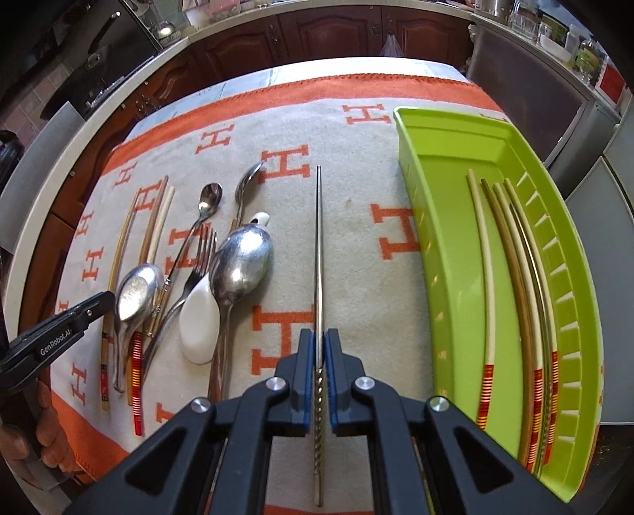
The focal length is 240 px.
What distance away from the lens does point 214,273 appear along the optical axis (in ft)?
0.481

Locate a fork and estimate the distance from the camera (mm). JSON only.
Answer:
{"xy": [197, 258], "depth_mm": 174}

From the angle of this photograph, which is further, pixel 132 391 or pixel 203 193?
pixel 203 193

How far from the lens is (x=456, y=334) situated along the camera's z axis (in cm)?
8.8

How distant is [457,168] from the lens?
0.170m

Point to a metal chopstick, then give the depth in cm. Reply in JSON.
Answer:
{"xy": [319, 246], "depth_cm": 16.1}

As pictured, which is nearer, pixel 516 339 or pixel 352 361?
pixel 352 361

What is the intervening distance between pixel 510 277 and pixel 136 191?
1.296 feet

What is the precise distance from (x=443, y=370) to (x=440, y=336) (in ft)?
0.060

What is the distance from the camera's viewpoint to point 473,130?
14.8cm

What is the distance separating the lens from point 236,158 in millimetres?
213

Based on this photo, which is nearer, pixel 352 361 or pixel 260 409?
pixel 260 409

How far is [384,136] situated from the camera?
0.197 m

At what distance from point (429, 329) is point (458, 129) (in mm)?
161

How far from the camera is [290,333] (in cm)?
14.5

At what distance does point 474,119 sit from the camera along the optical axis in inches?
5.50

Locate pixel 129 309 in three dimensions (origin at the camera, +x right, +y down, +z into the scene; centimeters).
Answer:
(-14.5, 2.8, 14.3)

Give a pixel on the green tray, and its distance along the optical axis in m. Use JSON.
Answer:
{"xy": [452, 253], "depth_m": 0.145}

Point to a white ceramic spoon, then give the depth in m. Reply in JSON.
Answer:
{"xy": [197, 321], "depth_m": 0.140}

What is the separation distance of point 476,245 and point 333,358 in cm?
12.9

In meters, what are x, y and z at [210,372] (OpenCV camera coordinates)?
(-0.071, 0.065, 0.138)
